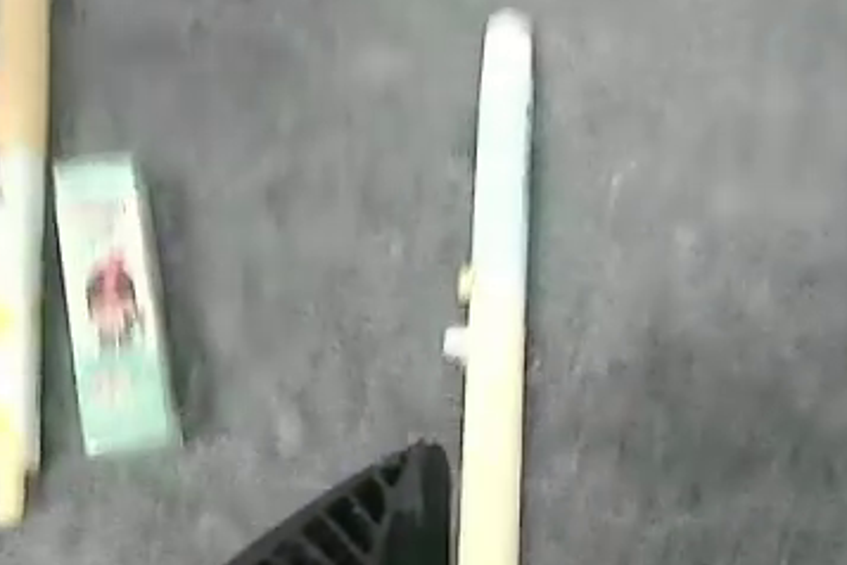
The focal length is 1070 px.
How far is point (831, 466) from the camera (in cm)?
24.1
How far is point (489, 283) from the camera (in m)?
0.24
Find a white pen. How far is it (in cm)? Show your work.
Location: (492, 335)
Edges: (444, 340), (525, 342)
Apparent size = √((525 − 444)² + (342 − 340)²) = 81 px
Real size ≈ 1.8 cm
Depth = focal length × real size ÷ apparent size = 1070 × 1.8 ÷ 81 = 23.8 cm
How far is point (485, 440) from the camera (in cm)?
22.7
